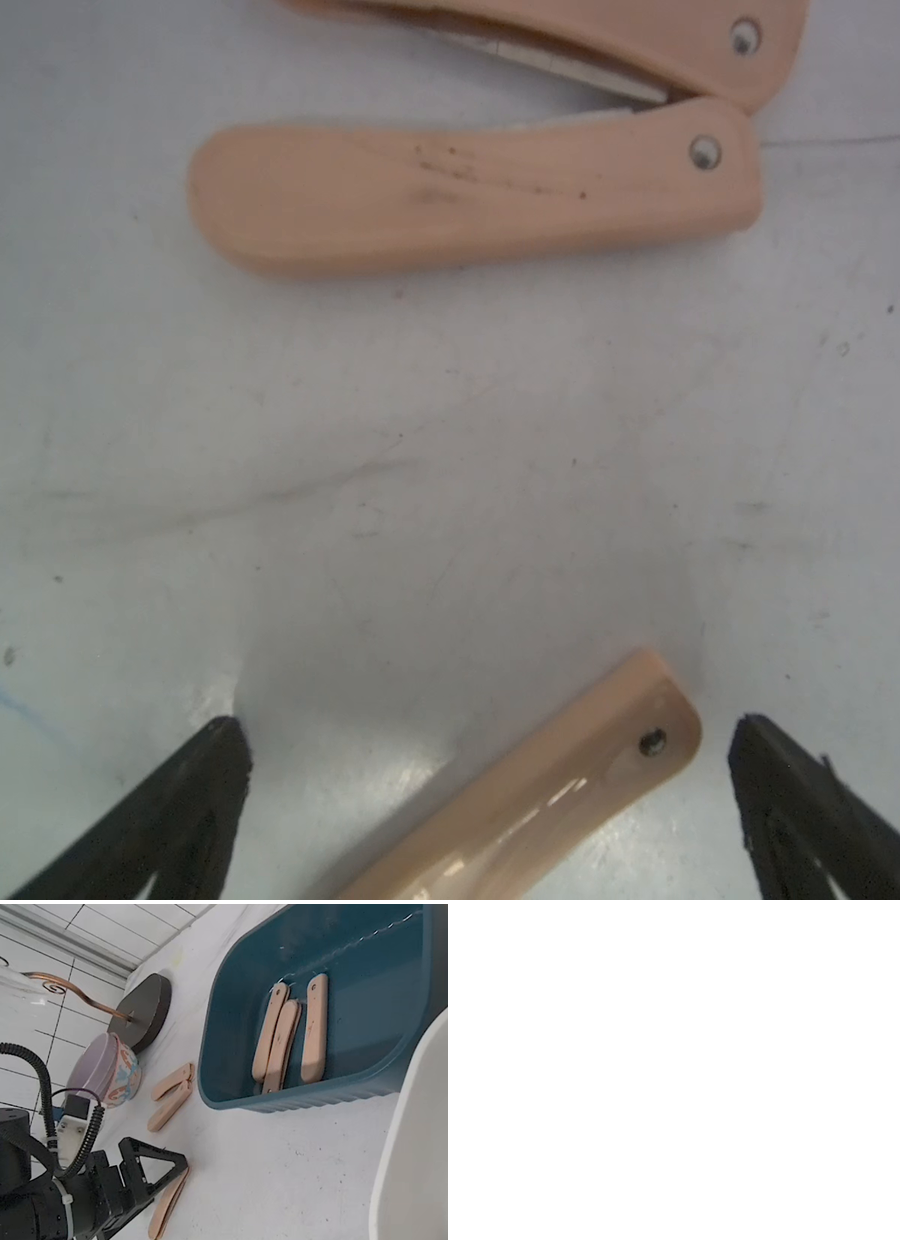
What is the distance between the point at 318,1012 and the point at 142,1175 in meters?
0.231

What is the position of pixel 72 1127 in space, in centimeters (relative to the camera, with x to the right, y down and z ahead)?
(-16.4, 5.7, 50.7)

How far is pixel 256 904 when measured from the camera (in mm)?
569

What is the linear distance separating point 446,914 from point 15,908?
0.801 m

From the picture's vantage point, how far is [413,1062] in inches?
9.24

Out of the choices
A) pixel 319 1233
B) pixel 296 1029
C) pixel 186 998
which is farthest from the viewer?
pixel 186 998

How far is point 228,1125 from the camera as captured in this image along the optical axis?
1.590ft

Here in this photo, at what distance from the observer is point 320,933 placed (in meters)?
0.394

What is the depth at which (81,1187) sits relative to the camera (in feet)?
1.500

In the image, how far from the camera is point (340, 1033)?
379 millimetres

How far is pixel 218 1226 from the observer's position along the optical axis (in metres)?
0.447

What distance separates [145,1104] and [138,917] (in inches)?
12.90

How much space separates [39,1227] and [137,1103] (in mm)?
295

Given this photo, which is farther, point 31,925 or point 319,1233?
point 31,925

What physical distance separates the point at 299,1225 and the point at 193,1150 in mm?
201

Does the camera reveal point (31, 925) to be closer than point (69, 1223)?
No

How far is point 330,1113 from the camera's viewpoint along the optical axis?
14.33 inches

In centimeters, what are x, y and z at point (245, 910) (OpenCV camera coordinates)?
(3.1, -19.9, 59.0)

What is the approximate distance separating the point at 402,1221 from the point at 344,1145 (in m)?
0.112

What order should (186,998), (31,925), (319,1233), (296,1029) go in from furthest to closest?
(31,925) > (186,998) > (296,1029) > (319,1233)

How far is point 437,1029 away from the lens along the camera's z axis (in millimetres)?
229

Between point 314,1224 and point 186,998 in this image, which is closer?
point 314,1224

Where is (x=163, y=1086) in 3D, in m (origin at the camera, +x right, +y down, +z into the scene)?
(-0.080, 0.018, 0.625)
